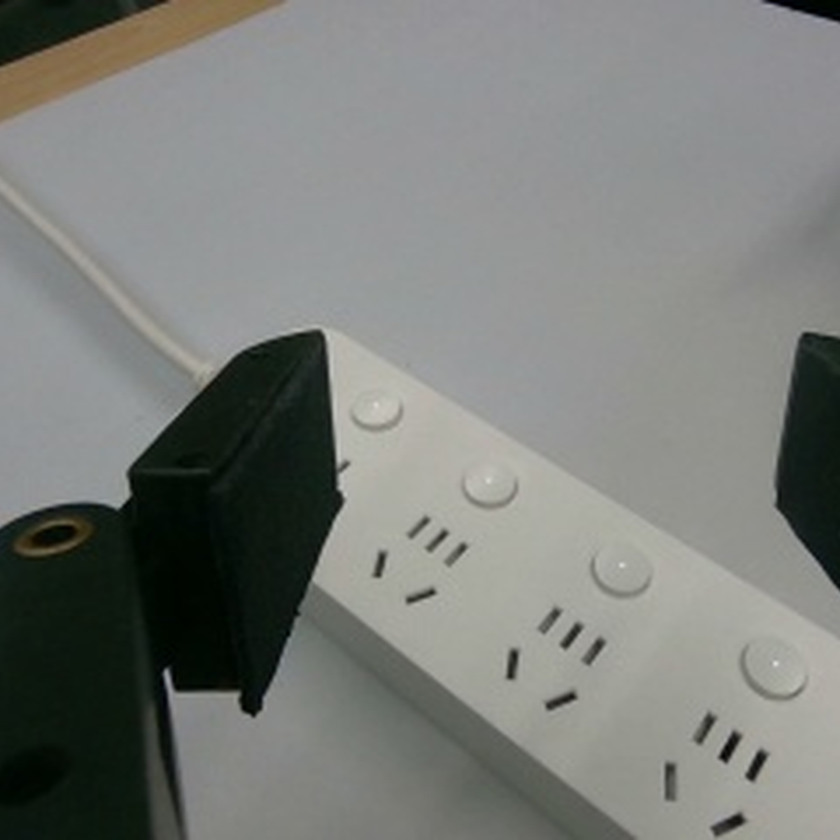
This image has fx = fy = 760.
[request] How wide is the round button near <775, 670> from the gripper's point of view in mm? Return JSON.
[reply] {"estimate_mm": 14}
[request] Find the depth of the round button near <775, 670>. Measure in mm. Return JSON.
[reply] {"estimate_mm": 176}
